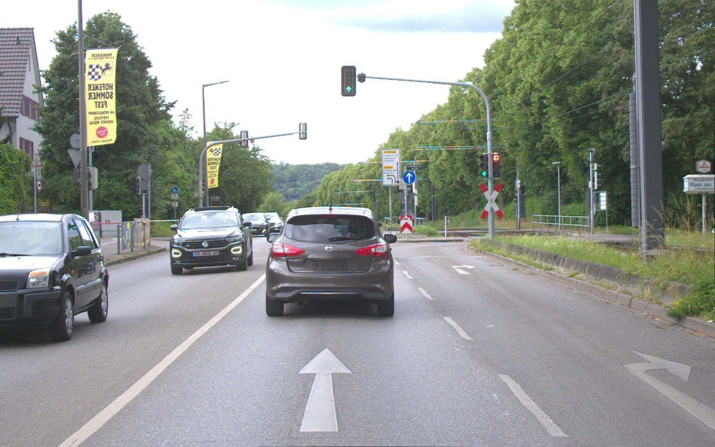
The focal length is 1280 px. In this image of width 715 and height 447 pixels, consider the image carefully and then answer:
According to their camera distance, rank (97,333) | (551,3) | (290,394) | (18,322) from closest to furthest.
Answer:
1. (290,394)
2. (18,322)
3. (97,333)
4. (551,3)

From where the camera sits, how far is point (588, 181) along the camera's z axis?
7350 centimetres

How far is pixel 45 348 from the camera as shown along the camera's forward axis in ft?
47.5

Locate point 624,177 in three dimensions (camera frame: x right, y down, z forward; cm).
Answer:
(1512, -232, 7170)

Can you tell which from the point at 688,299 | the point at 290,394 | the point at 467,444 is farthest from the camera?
the point at 688,299

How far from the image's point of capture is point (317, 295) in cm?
1662

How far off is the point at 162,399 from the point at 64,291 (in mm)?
5491

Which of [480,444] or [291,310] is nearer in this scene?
[480,444]

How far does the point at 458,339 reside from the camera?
14.5 meters

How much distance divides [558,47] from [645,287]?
51425 millimetres

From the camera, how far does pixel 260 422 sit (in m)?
8.97

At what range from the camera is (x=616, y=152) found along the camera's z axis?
70.0 meters

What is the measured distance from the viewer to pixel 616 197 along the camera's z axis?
225ft

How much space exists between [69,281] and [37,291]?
0.49m

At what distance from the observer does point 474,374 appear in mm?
11567

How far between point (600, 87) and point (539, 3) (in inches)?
328

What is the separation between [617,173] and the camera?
7091cm

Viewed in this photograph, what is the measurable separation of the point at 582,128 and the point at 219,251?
1819 inches

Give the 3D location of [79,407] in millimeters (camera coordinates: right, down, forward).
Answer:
(-2102, 1425, 9720)

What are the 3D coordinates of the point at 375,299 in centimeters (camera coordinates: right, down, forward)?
(26, 104, 1656)

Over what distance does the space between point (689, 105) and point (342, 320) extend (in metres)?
53.9

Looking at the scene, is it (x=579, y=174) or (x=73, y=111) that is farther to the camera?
(x=579, y=174)
